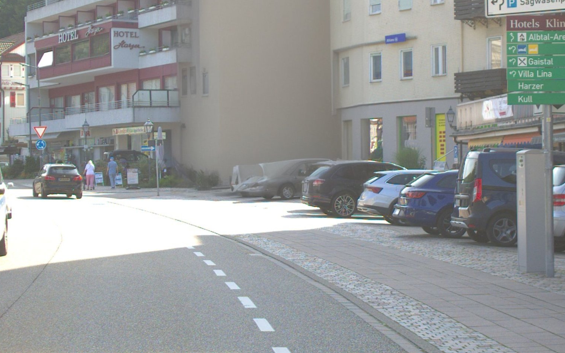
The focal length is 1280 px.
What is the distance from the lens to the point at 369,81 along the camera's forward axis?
2840 inches

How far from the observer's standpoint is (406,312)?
45.0 feet

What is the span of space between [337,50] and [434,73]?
8408 millimetres

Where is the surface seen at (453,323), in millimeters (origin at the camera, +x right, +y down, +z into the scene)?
(1717, 1464, 12852)

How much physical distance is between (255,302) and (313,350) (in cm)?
390

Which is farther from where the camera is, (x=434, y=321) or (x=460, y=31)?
(x=460, y=31)

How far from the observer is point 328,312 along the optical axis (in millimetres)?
13687

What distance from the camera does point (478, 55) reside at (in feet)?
214

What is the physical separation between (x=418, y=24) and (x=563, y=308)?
55.9 m

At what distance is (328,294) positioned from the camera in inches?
615

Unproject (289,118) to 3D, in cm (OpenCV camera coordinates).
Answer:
(44, -354, 7828)

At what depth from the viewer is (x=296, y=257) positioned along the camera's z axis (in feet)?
72.3

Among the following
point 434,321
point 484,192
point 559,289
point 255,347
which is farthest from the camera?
point 484,192

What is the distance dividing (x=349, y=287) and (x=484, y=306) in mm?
2734

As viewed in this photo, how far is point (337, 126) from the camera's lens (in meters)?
74.5

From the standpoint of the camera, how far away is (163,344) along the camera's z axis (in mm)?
11001

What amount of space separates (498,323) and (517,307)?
53.8 inches

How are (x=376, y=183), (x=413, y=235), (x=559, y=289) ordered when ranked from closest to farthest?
(x=559, y=289) < (x=413, y=235) < (x=376, y=183)

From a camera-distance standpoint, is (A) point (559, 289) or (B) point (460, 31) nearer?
(A) point (559, 289)

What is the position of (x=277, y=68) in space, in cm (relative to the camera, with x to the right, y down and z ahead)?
(-33, -666, 7950)

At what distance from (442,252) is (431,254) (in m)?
0.78

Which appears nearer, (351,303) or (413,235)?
(351,303)

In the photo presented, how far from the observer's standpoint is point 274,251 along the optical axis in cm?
2390
